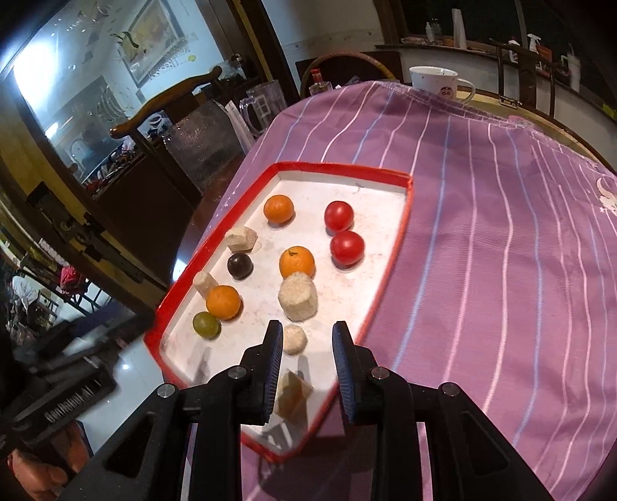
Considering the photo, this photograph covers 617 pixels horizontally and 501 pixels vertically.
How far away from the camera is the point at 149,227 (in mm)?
966

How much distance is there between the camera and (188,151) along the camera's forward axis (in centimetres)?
55.9

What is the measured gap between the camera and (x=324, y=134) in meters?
0.334

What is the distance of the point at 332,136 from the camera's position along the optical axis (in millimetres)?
330

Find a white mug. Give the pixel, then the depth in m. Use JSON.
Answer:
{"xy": [436, 83], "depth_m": 0.287}

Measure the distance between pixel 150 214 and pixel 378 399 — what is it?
1.195 m

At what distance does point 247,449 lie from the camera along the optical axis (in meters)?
0.149

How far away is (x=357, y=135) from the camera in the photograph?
1.065 feet

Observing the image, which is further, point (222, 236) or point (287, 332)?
point (222, 236)

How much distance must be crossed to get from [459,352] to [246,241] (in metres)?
0.237

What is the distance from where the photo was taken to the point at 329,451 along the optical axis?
0.135 metres

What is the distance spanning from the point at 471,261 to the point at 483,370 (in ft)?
0.332

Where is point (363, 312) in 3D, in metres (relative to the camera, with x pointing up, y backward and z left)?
(-0.039, -0.193, -0.049)

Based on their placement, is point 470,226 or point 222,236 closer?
point 470,226

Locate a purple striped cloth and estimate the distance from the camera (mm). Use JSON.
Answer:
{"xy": [501, 270], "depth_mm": 168}

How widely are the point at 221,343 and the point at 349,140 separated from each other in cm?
32.4

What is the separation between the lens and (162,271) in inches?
44.51

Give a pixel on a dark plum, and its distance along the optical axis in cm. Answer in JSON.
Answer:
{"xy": [239, 265], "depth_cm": 24.1}

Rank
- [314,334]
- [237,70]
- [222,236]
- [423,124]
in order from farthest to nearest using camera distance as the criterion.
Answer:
[237,70]
[423,124]
[222,236]
[314,334]

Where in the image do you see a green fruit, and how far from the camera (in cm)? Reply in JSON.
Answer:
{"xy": [206, 325], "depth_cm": 21.0}

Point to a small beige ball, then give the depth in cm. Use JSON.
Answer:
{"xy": [294, 339], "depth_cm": 18.2}

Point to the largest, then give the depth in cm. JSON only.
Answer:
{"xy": [298, 297], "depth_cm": 18.7}

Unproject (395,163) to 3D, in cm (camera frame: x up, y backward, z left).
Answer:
(13.5, -27.6, -11.9)
